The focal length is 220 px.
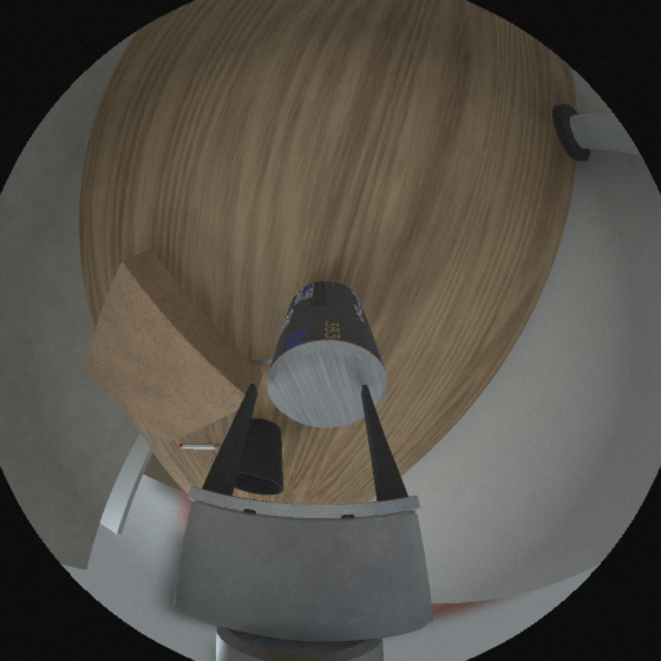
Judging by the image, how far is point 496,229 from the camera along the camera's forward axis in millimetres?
175

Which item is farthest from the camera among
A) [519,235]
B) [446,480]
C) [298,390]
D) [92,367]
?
[446,480]

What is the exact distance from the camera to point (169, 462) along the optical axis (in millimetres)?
435

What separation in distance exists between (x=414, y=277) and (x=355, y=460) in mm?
357

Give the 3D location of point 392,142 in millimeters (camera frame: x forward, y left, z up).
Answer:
(139, -54, 164)

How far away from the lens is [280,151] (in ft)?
0.468

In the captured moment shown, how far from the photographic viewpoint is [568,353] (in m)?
0.164

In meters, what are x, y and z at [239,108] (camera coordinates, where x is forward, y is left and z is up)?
(0.114, 0.082, 0.199)

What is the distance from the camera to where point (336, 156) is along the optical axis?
147mm

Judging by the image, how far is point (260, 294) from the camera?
0.210m

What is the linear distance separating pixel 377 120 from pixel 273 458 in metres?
0.392

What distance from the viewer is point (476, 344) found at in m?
0.249

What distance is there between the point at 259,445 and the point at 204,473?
390 mm

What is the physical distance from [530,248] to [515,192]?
73mm

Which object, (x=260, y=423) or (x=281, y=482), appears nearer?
(x=281, y=482)

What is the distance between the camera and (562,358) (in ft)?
0.565
